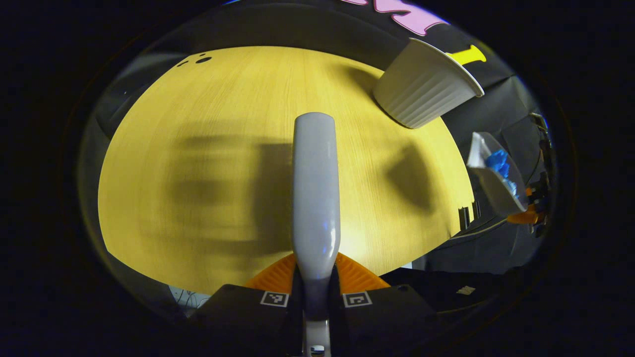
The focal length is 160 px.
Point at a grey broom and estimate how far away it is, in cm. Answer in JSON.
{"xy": [316, 193], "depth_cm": 11.1}
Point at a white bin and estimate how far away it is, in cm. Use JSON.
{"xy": [421, 94], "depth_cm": 21.6}
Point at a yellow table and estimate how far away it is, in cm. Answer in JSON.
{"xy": [208, 99], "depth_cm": 19.2}
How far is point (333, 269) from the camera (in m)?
0.105
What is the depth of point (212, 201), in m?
0.156
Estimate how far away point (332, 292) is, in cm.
7.6
